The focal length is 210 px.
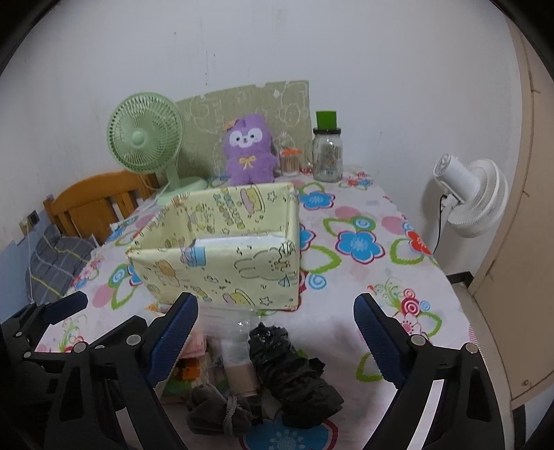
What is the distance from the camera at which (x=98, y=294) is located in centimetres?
28.0

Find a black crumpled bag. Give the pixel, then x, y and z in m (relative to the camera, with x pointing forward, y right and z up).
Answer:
(294, 370), at (0.160, 0.016, -0.118)

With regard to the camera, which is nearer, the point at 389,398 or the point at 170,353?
the point at 170,353

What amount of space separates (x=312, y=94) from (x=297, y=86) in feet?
0.15

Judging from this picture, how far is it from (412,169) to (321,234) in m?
0.54

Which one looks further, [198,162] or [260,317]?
[198,162]

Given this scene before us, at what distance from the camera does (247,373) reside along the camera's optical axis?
17.1 cm

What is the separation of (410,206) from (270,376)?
79.3cm

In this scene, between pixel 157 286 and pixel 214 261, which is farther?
pixel 157 286

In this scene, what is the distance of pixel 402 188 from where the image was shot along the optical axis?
0.66 metres

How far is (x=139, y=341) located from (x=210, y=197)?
28.0 cm

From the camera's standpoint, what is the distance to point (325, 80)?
48.6 centimetres

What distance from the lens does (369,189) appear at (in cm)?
48.5

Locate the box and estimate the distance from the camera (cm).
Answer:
(221, 267), 19.9 cm

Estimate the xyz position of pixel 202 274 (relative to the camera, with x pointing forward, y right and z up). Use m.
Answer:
(0.208, -0.075, -0.038)

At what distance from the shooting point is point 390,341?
0.222 feet

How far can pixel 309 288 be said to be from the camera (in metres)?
0.27

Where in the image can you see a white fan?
(470, 197)

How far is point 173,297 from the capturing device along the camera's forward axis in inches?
9.52

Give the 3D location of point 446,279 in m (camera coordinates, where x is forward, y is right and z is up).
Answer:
(0.234, 0.251, -0.062)
